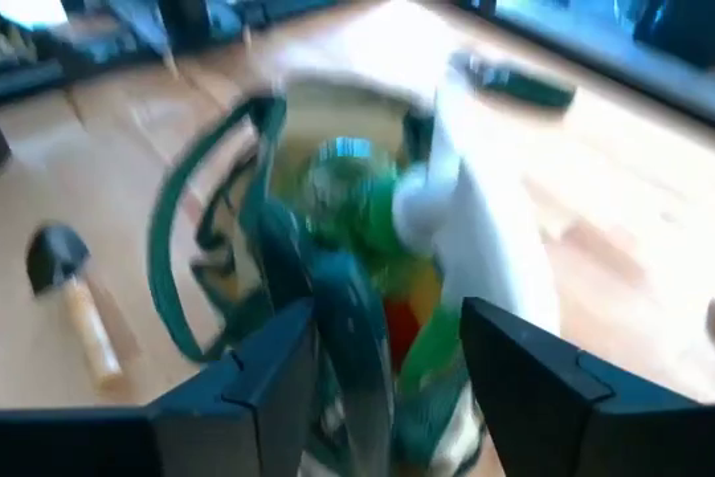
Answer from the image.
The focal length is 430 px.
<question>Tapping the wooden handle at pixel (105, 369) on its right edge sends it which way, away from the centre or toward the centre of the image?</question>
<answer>away from the centre</answer>
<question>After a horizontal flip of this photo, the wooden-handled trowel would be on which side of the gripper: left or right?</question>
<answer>right</answer>
